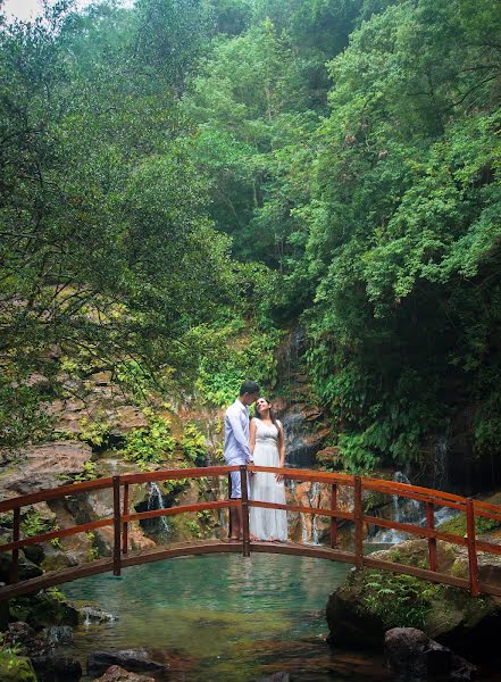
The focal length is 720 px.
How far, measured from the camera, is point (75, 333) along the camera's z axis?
10859 mm

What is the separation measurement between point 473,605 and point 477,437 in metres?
8.39

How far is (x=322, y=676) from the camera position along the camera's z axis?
26.6 feet

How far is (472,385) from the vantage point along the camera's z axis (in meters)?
18.3

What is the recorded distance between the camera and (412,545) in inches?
390

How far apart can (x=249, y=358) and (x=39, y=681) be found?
1617 cm

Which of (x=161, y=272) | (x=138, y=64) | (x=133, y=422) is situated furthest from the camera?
(x=138, y=64)

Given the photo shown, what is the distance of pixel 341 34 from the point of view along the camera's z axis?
31391mm

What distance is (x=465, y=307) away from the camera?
17672 mm

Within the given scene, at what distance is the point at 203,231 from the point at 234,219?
12.8 m

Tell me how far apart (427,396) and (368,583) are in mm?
10182

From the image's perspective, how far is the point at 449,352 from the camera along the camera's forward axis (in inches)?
738

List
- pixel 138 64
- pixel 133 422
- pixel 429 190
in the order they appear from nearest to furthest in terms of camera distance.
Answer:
pixel 429 190 → pixel 133 422 → pixel 138 64

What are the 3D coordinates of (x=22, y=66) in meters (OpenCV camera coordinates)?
(-4.66, -5.60, 14.78)

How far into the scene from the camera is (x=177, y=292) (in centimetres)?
1243

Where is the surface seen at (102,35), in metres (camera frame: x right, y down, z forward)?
(-7.76, -16.02, 38.03)

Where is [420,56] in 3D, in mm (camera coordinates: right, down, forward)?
(4037, -6741, 17156)

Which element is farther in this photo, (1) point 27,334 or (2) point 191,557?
(2) point 191,557

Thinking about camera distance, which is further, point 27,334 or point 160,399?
point 160,399

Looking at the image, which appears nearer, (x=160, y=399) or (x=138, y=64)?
(x=160, y=399)

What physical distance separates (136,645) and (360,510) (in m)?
3.47

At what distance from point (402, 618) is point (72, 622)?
491cm

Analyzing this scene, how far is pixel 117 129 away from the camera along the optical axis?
58.6 ft
